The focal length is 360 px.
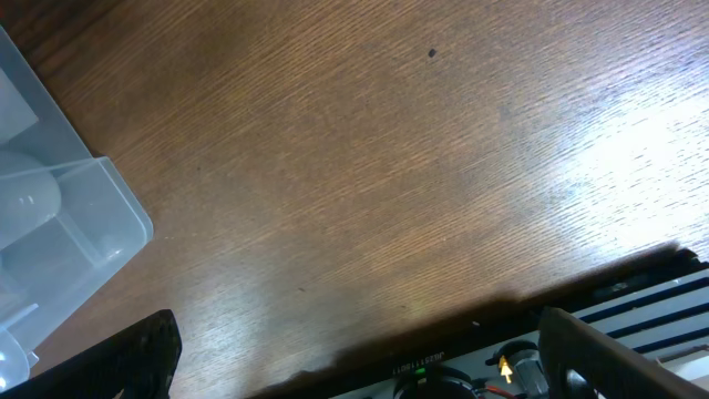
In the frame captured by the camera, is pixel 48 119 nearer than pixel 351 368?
Yes

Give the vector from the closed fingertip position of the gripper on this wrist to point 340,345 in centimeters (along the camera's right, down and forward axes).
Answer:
(-0.9, 9.1, 21.1)

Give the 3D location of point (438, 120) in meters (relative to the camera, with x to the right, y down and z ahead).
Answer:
(0.055, -0.049, 0.228)

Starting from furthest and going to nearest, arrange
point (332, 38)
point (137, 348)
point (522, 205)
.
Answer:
1. point (522, 205)
2. point (332, 38)
3. point (137, 348)

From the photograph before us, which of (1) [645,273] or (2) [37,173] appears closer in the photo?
(1) [645,273]

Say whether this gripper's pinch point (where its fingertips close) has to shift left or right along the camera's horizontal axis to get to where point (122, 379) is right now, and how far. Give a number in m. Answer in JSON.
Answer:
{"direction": "left", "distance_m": 0.047}

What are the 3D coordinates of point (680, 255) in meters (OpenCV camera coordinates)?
(0.221, 0.038, 0.239)

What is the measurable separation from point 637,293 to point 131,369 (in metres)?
0.289

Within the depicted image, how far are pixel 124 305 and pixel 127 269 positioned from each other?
4.1cm

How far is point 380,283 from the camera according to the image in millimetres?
278

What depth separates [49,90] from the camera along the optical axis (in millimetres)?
256

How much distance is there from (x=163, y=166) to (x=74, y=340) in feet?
0.741

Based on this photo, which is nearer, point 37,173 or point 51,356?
point 37,173

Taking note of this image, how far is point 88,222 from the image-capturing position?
0.291 metres

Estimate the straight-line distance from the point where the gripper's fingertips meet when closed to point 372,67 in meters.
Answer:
0.172

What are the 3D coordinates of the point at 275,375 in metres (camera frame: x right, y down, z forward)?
(-0.070, 0.163, 0.330)

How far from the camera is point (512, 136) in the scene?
8.89 inches

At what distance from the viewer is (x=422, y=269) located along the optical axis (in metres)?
0.269

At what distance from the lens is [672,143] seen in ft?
0.705

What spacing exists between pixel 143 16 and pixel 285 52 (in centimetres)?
9.6

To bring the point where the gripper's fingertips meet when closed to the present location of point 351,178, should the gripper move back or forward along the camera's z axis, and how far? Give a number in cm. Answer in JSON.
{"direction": "forward", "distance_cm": 15.6}

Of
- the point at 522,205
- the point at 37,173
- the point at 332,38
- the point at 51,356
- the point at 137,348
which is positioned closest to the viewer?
the point at 137,348

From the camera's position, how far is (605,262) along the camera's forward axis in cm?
24.8

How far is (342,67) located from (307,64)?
23mm

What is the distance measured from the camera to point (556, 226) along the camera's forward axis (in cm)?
24.3

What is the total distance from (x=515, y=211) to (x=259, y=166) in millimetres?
180

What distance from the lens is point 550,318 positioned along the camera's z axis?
0.295 ft
